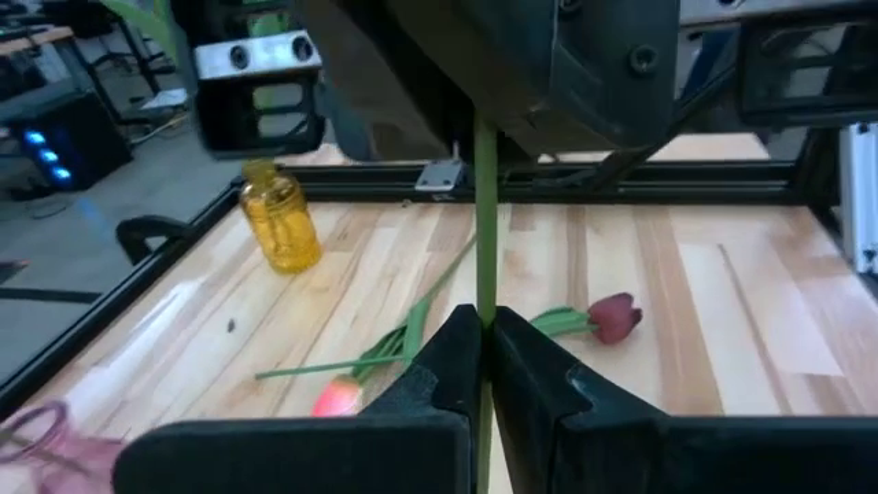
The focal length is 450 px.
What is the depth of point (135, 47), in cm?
393.2
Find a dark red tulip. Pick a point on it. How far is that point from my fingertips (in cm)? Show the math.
Where the fingertips would meet: at (484, 329), depth ~ 11.0 cm
Dark red tulip: at (613, 314), depth ~ 35.9 cm
Forward = object depth - fingertip depth = 35.9 - 11.0 = 24.9 cm
Right of the fingertips ~ 12.8 cm
Down from the fingertips ~ 3.2 cm
Distance = sqrt(forward**2 + right**2 + down**2) = sqrt(24.9**2 + 12.8**2 + 3.2**2) = 28.2 cm
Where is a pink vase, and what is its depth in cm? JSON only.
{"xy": [80, 474], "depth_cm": 25.5}
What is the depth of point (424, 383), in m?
0.068
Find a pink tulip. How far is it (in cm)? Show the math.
Position in the image: (339, 402)
Edges: (320, 395), (361, 395)
Size in pixels = 361 - 320 = 41 px
True size ~ 3.0 cm
Distance from the camera = focal length * true size / size in pixels = 450 * 3.0 / 41 = 32.9 cm
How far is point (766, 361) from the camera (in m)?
0.338
